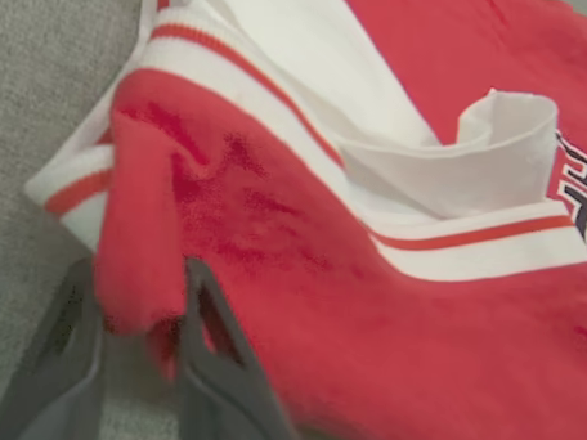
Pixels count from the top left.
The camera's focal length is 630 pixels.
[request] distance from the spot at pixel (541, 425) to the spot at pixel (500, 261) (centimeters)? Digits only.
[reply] 4.8
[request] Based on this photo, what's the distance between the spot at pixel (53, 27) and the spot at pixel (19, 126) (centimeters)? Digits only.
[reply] 3.0
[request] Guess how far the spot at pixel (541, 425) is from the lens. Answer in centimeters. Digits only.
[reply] 19.5
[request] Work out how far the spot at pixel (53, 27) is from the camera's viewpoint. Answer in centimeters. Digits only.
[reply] 13.8
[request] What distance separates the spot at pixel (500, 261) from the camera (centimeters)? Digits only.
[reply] 18.9
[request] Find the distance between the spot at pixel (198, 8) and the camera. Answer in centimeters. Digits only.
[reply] 15.3
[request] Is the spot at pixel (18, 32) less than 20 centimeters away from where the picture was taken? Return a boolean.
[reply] True
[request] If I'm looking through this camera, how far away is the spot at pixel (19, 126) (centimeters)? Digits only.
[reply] 12.3
